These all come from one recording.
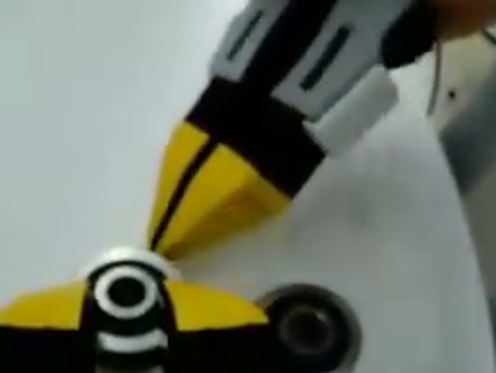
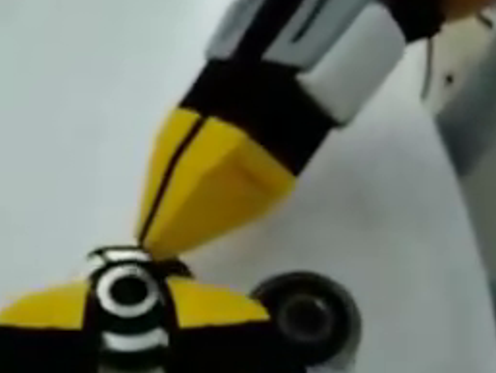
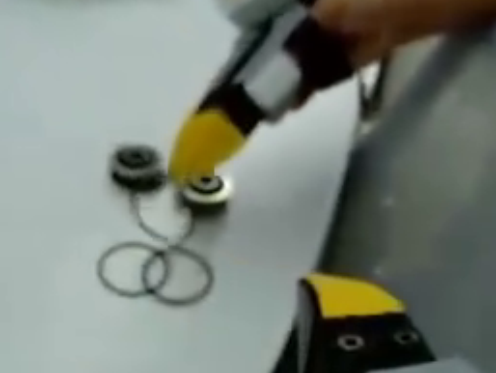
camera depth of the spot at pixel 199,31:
65.0 cm
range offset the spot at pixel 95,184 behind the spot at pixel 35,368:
12.3 cm
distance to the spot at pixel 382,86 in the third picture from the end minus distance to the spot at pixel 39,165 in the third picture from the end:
-6.8 cm
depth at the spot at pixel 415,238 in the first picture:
19.5 cm
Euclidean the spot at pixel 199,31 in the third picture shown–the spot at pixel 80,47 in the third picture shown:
21.4 cm
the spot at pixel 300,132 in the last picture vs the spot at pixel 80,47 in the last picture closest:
The spot at pixel 300,132 in the last picture
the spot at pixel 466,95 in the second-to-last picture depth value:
25.4 cm
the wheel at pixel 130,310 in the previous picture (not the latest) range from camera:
11.9 cm
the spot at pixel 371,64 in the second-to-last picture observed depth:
10.5 cm
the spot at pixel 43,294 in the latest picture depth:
21.6 cm
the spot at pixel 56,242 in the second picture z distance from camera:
15.8 cm
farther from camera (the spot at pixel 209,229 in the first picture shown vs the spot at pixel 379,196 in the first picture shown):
The spot at pixel 379,196 in the first picture shown
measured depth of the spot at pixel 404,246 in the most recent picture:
30.3 cm
